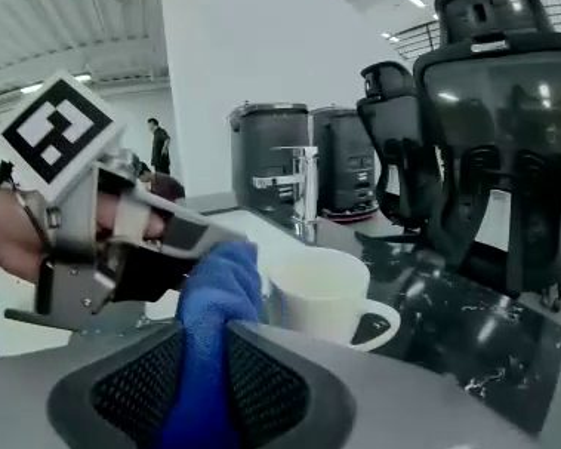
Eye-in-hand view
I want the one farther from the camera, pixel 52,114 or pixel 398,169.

Pixel 398,169 is further away.

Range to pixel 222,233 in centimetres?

I'd estimate 15.1 centimetres.

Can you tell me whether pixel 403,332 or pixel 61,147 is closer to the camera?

Pixel 61,147, by the look of it.

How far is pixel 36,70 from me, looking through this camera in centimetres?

The camera is 148.8 centimetres from pixel 36,70.

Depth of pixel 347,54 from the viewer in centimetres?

Around 226.1 centimetres.

